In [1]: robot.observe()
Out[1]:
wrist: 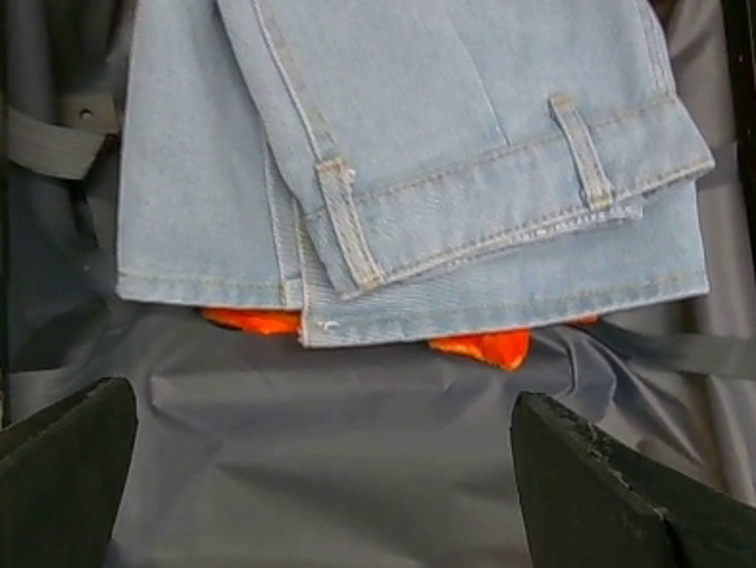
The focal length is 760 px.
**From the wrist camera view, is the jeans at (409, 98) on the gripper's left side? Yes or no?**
No

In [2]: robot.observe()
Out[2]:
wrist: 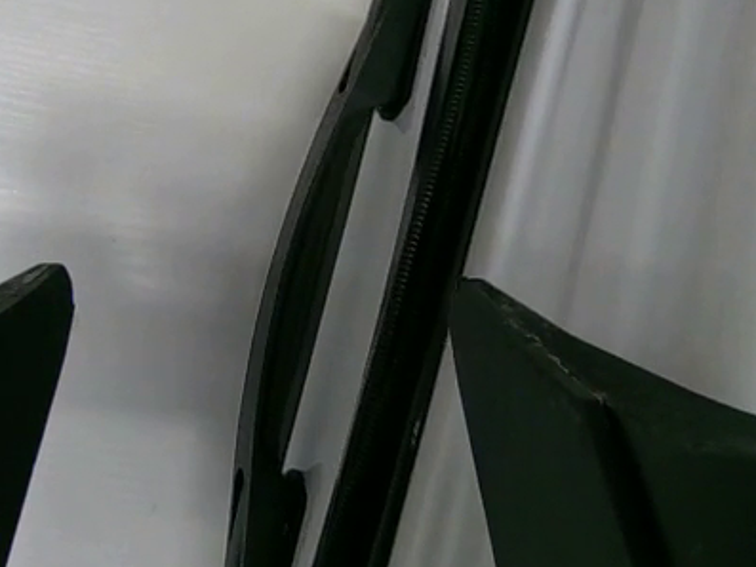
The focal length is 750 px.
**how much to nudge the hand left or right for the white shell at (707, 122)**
Right by 75 mm

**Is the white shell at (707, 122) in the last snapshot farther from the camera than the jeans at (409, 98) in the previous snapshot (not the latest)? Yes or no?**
No

